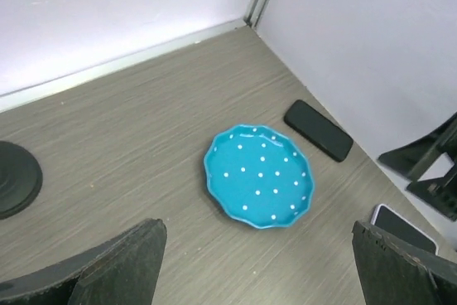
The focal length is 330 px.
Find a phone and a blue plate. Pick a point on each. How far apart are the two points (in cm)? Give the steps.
Phone: at (302, 117), depth ≈ 66.1 cm
Blue plate: at (258, 172), depth ≈ 56.5 cm
Difference in the image plane ≈ 14.6 cm
Depth difference = 66.1 - 56.5 = 9.6 cm
Total distance = √(difference in the image plane² + depth difference²) = √(14.6² + 9.6²) = 17.5 cm
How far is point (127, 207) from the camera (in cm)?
46.5
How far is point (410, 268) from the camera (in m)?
0.094
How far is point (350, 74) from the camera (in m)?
0.681
